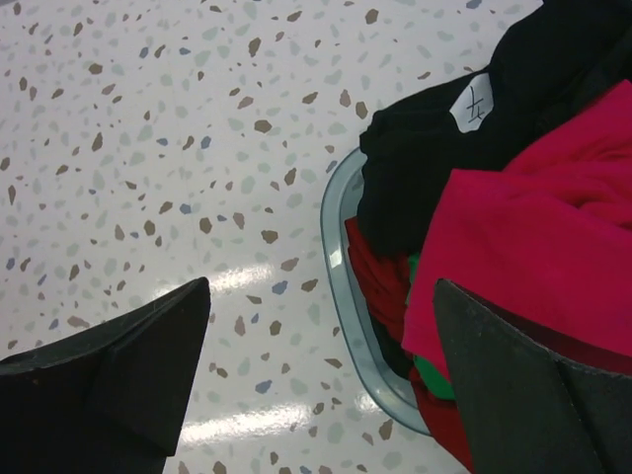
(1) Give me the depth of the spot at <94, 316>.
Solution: 44.9 centimeters
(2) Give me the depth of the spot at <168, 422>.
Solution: 11.0 centimeters
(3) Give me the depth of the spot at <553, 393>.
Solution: 7.2 centimeters
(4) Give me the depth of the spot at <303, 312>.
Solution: 40.1 centimeters
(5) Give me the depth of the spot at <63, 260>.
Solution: 46.7 centimeters
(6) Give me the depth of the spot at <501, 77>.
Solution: 26.9 centimeters
